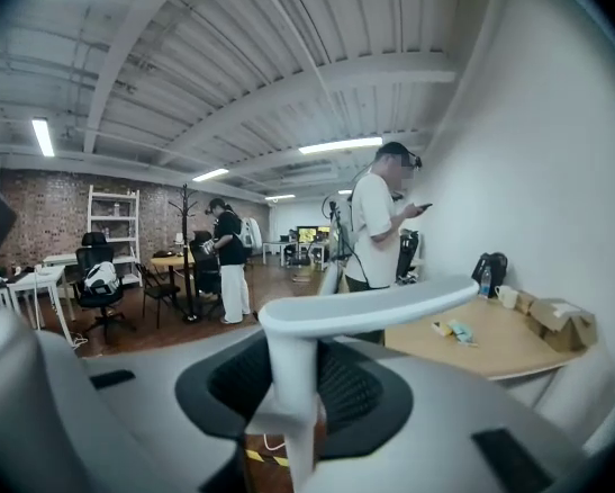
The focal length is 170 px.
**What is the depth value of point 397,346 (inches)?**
Around 22.8 in.

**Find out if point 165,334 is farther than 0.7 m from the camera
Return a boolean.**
True

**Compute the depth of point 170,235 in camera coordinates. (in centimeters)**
About 360.6 cm.

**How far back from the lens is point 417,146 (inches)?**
Close to 99.6 in.

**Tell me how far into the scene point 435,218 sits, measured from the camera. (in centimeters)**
The camera is 250.4 cm from point 435,218.

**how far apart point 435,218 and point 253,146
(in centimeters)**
About 385.2 cm.

